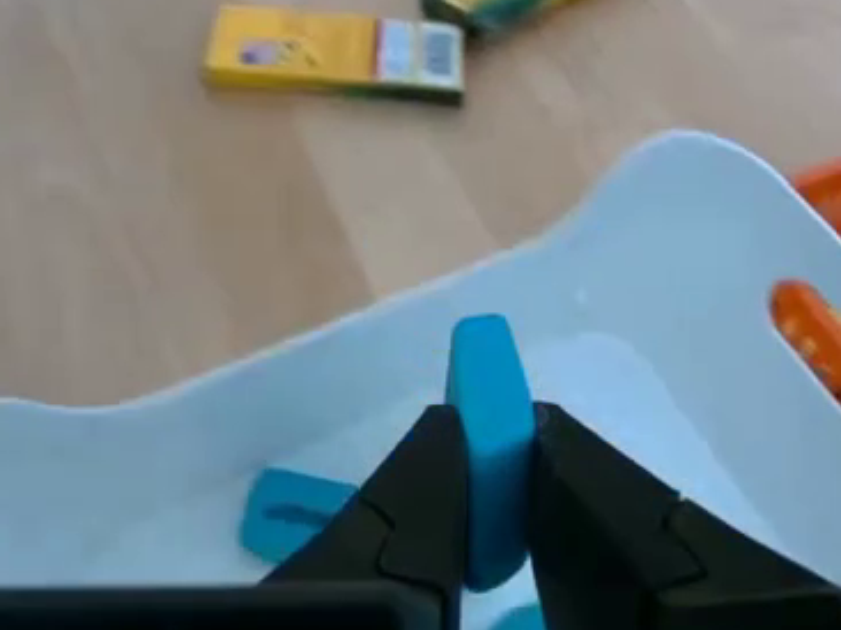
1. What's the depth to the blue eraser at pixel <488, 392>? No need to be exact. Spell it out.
Eleven centimetres
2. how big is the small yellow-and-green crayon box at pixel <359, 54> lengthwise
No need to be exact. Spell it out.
Nine centimetres
